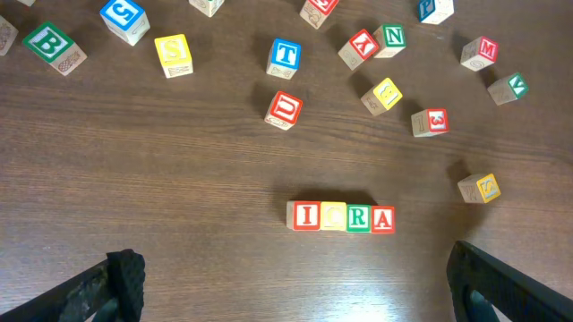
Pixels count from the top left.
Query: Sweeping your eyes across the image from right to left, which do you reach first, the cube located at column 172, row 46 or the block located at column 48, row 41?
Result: the cube
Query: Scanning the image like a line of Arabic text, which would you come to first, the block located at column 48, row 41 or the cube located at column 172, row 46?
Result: the cube
